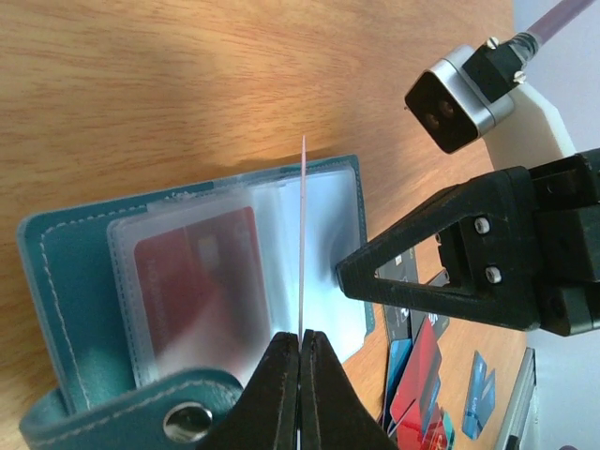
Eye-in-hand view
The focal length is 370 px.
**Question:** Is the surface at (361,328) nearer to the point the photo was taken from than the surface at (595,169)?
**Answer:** nope

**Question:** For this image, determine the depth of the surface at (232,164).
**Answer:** around 14.3 cm

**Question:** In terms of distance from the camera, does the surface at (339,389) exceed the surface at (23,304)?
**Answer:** nope

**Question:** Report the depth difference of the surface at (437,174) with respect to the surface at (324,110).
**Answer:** around 11.9 cm

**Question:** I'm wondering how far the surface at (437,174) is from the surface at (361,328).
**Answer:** around 16.6 cm

